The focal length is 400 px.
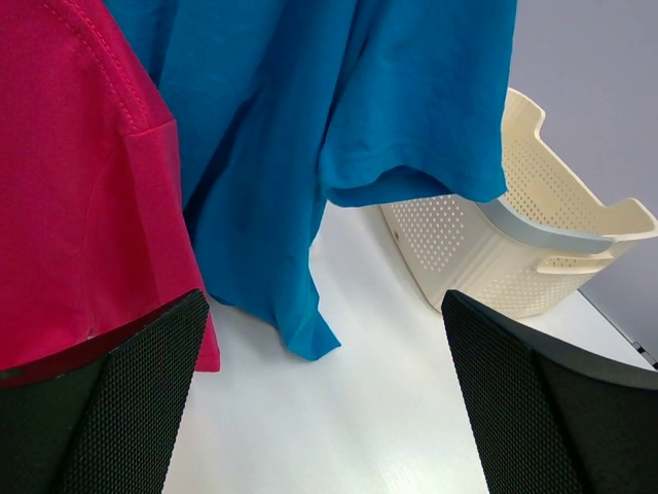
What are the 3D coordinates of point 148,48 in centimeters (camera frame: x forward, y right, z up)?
(23.6, -10.8, 12.0)

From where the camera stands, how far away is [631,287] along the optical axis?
0.691m

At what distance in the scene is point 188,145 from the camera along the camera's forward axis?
27.1cm

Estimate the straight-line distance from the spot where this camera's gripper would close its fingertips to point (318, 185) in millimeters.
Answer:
128

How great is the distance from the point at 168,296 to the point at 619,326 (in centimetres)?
75.6

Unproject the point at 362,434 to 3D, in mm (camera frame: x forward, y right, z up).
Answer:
(407, 33, -188)

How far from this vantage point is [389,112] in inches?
9.21

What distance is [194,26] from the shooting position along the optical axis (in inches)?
8.62

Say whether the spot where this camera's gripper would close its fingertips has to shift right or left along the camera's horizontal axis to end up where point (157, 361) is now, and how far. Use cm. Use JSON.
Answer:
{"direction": "left", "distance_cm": 4.6}

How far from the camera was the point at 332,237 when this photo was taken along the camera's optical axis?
1.946ft

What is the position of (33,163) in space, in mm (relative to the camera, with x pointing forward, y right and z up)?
(206, -155, 46)

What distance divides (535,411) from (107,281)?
0.905 ft

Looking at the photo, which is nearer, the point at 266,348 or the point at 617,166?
the point at 266,348

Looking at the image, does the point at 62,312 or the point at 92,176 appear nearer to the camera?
the point at 92,176

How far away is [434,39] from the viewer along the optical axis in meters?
0.213

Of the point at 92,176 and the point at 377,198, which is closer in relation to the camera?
the point at 92,176

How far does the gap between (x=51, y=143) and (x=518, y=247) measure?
420mm

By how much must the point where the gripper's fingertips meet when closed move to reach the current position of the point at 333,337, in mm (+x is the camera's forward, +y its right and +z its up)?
(297, 5, -77)

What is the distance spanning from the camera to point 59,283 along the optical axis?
0.264 m

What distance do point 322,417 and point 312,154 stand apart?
0.279 m

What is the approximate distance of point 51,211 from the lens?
0.226m

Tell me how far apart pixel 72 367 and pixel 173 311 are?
0.141 feet

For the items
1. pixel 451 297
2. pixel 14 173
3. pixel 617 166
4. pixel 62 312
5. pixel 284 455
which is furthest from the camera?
pixel 617 166

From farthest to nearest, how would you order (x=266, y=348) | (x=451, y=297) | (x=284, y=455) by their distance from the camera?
(x=266, y=348) > (x=284, y=455) > (x=451, y=297)

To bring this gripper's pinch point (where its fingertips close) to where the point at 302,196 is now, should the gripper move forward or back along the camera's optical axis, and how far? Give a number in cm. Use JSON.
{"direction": "forward", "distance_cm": 11.9}

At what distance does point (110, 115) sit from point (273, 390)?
30.5 centimetres

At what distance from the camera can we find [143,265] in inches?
10.37
